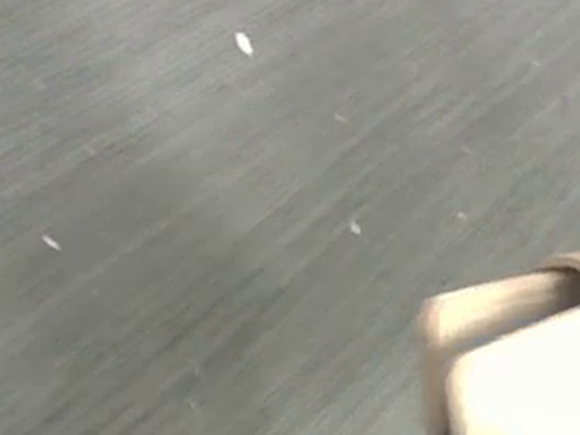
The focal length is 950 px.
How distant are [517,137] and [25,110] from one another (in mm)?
182

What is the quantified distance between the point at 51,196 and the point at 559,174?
204 millimetres

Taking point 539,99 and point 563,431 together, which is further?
point 539,99

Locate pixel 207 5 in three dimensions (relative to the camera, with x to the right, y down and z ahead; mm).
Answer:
(-20, -56, 274)

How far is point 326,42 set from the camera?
298 mm

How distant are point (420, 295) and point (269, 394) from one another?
0.068 m

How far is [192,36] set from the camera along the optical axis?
27.0 centimetres

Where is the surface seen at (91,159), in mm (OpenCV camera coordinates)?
(-46, -13, 248)

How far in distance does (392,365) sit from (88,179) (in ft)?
0.361

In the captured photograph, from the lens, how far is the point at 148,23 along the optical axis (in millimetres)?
262

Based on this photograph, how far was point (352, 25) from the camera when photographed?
1.004 ft

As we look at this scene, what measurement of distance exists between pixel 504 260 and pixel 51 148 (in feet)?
0.545

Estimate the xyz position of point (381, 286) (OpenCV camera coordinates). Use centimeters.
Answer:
(2.9, 2.2, 30.1)

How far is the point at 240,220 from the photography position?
27.2 cm

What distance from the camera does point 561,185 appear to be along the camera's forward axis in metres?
0.366

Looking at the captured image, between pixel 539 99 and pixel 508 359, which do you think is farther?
pixel 539 99

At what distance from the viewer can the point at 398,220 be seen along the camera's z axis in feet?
1.013

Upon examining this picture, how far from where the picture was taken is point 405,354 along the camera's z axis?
0.304 metres

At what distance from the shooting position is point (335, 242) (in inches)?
11.46

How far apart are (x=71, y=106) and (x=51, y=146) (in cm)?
1.1
